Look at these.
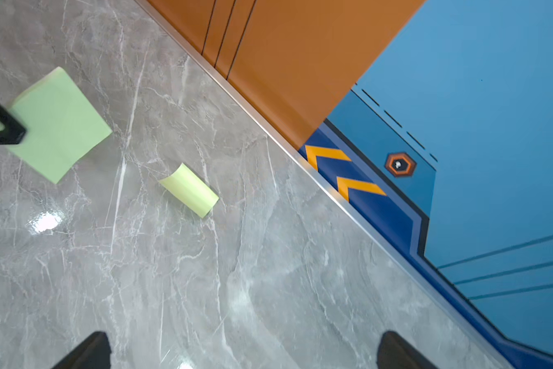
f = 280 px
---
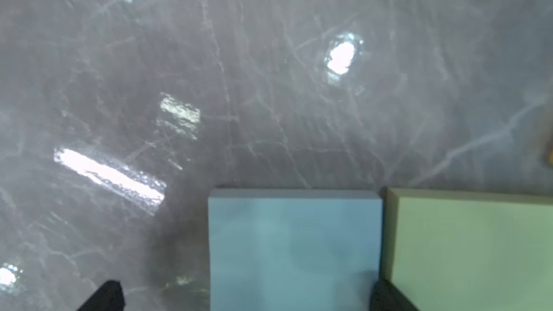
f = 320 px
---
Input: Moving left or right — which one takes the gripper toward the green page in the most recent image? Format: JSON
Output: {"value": "right"}
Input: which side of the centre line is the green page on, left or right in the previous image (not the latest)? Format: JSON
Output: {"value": "left"}
